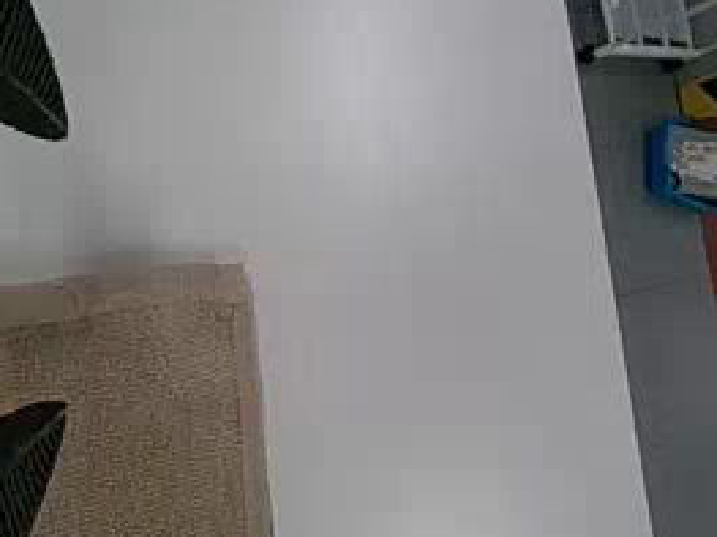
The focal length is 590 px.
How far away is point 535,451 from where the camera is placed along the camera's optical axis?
1.096ft

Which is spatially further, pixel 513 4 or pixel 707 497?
pixel 707 497

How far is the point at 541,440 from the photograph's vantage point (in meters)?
0.337

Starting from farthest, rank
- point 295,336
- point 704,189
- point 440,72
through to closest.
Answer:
point 704,189 > point 440,72 > point 295,336

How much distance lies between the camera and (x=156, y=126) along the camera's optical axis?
241 millimetres

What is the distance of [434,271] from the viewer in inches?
12.22

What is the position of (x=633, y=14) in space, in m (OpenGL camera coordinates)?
(0.747, 0.696, -1.704)

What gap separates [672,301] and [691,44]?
0.749 meters

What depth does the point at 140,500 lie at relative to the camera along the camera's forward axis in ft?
0.720

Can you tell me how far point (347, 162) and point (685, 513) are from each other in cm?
182.4

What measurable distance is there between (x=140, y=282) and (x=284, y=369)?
0.074 meters

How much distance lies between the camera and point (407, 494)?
288 millimetres

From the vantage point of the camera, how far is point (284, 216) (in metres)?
0.268

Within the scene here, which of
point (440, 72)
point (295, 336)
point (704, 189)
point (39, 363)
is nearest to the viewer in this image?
point (39, 363)

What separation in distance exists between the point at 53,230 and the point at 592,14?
1838mm

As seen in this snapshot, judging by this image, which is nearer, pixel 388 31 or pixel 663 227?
pixel 388 31

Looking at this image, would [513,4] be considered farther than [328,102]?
Yes

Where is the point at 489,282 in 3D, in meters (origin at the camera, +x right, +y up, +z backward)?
(0.069, -0.007, -0.329)

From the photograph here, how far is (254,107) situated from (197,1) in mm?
53

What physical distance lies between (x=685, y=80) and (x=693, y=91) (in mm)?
42

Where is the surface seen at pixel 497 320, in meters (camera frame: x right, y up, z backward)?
(0.074, -0.028, -0.329)

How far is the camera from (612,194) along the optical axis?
1690mm

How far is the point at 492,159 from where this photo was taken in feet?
1.113
